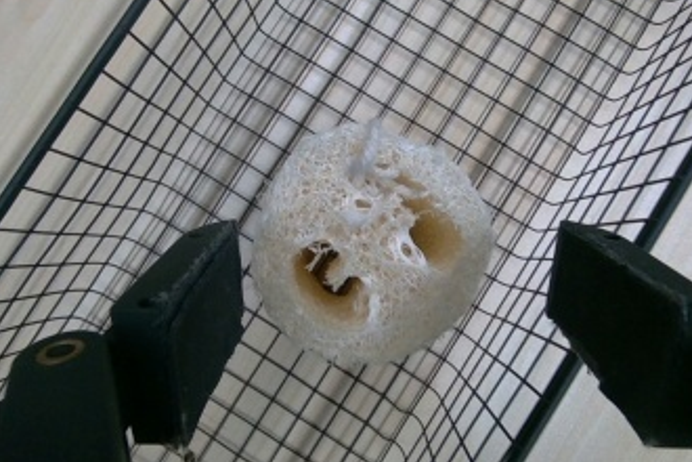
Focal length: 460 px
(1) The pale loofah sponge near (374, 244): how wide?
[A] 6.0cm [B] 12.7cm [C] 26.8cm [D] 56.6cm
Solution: [A] 6.0cm
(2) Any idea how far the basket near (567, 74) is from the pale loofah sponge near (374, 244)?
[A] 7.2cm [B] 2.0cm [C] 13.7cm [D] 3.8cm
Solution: [C] 13.7cm
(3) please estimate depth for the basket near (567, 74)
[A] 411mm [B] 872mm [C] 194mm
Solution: [C] 194mm
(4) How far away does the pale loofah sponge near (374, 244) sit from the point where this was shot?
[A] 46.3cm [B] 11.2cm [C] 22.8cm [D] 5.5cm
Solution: [B] 11.2cm
